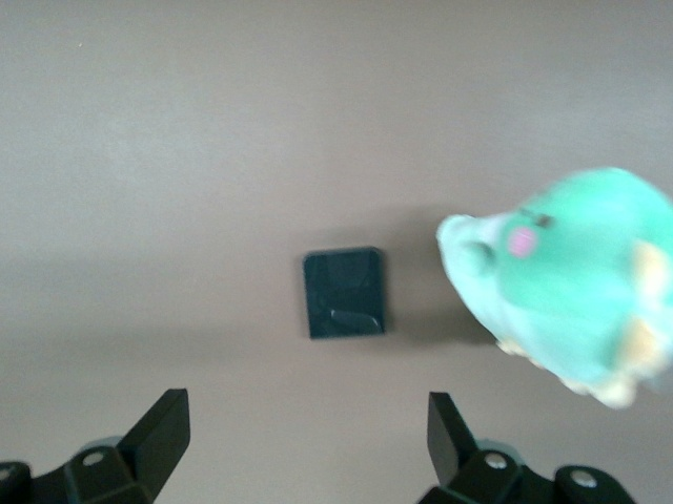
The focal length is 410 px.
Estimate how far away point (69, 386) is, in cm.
40.9
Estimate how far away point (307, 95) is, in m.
0.360
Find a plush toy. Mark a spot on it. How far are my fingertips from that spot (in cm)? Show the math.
Where the fingertips would meet: pixel (312, 401), depth ≈ 16.4 cm
Plush toy: pixel (564, 275), depth ≈ 21.2 cm
Ahead = object depth - fingertip depth = 21.2 - 16.4 = 4.8 cm
Right of the fingertips ≈ 12.9 cm
Down from the fingertips ≈ -4.8 cm
Straight-line distance = sqrt(ahead^2 + right^2 + down^2) = sqrt(4.8^2 + 12.9^2 + (-4.8)^2) = 14.6 cm
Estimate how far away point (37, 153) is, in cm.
37.4
